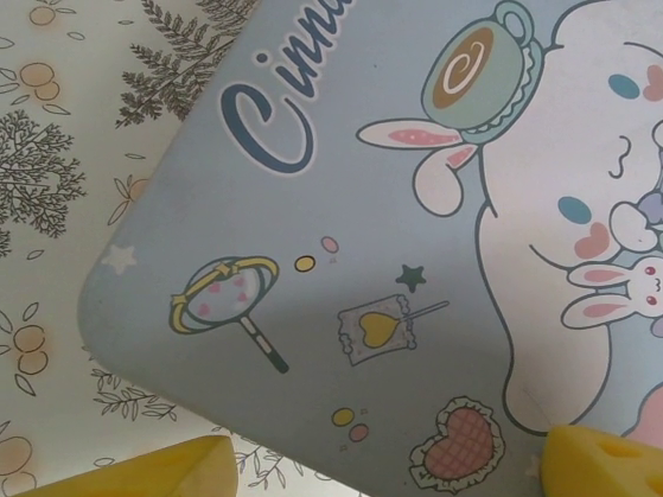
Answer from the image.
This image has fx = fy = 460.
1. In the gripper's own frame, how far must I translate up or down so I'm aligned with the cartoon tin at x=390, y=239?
It's 3.9 cm up in the gripper's frame.
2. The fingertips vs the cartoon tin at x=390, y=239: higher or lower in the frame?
The fingertips are lower in the frame.
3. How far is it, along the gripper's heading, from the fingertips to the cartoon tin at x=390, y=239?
It's 2.1 cm.
